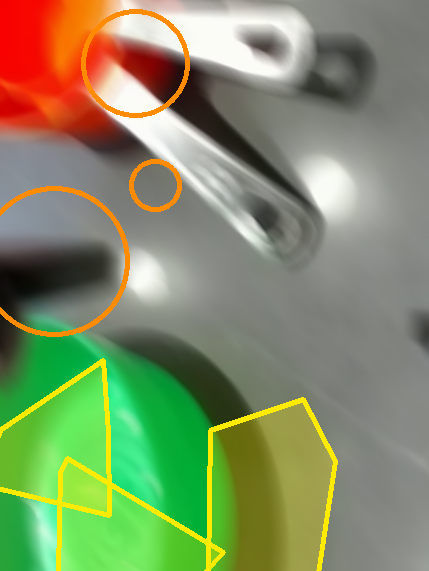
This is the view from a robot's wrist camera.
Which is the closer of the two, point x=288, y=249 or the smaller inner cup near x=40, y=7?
point x=288, y=249

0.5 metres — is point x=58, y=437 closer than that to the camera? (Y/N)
Y

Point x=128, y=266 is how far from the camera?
roughly 0.330 metres

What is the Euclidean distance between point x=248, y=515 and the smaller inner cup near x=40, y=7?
roughly 0.206 metres

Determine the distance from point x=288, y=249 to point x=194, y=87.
roughly 0.076 metres

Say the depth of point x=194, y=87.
roughly 0.318 metres

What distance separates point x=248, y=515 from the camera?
roughly 0.295 metres

